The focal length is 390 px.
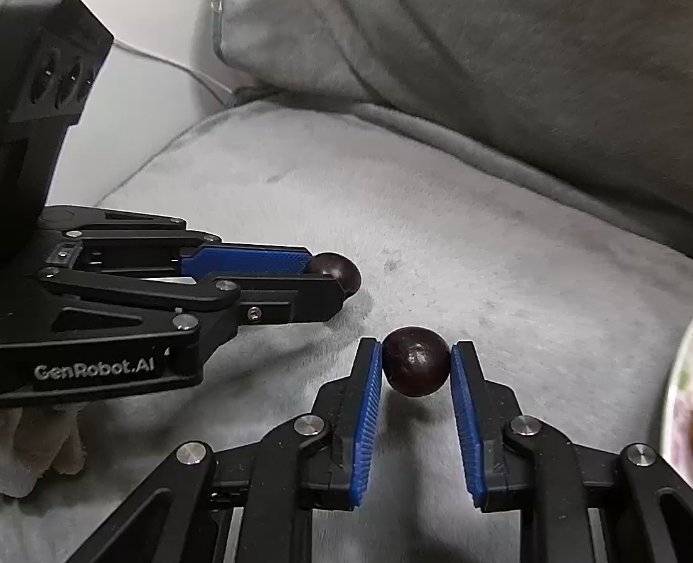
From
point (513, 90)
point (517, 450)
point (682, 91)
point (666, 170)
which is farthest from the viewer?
point (513, 90)

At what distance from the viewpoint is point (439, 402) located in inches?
5.60

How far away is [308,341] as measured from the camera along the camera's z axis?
0.176 meters

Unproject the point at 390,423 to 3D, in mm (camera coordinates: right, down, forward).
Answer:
(16, 55, 142)

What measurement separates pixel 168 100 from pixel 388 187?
274 millimetres

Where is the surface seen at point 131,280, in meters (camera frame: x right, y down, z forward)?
(-0.067, 0.001, 0.107)

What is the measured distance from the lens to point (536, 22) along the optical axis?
0.131 m

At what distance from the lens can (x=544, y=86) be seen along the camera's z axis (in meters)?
0.154

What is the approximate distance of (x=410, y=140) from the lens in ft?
0.847

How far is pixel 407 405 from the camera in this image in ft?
0.476

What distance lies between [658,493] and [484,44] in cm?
20.3

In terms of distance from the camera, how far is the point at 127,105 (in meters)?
0.313

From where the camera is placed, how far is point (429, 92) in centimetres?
23.0

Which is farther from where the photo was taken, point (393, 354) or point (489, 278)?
point (489, 278)

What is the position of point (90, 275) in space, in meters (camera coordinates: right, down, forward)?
(-0.080, 0.000, 0.101)

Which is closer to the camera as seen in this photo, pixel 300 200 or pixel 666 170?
pixel 666 170

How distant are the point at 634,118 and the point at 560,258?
7.7 cm

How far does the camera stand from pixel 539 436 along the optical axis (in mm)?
71

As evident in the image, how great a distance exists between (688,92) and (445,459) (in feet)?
0.574

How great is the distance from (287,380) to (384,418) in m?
0.047

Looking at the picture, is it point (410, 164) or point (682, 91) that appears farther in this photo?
point (410, 164)

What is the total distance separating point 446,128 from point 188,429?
0.782 feet

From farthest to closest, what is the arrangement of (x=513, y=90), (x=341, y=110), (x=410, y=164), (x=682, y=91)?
(x=341, y=110)
(x=410, y=164)
(x=513, y=90)
(x=682, y=91)
